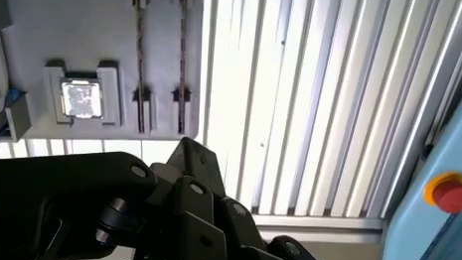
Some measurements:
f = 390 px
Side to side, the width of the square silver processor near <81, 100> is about 3.6 cm.
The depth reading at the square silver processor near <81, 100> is 35.0 cm.
